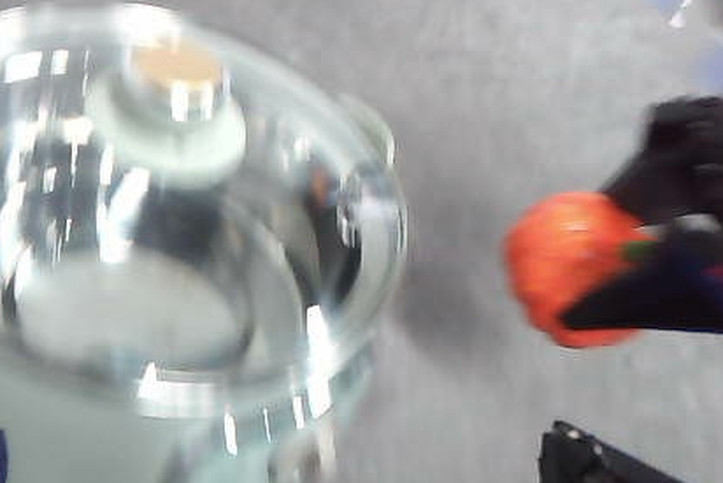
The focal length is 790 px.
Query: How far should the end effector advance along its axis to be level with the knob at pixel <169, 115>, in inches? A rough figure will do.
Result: 8 in
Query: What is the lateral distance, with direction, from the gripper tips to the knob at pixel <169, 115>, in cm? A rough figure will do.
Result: 4 cm left
